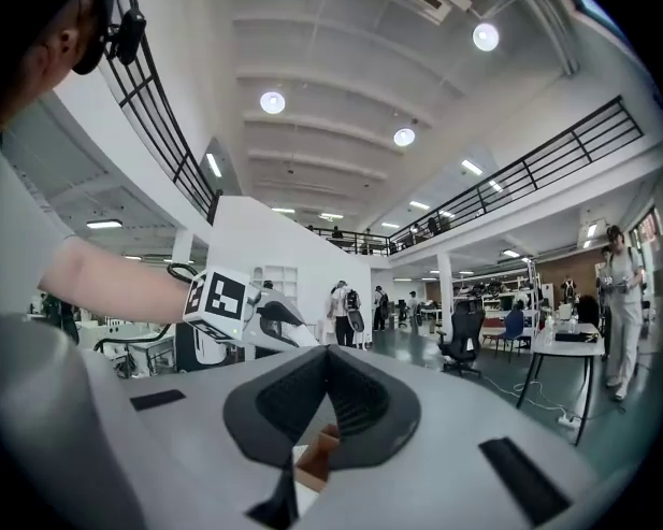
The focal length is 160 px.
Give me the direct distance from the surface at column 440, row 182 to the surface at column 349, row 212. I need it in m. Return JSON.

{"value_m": 4.6}

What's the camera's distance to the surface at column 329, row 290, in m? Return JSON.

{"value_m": 3.6}

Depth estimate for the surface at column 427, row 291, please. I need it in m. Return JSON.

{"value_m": 8.3}

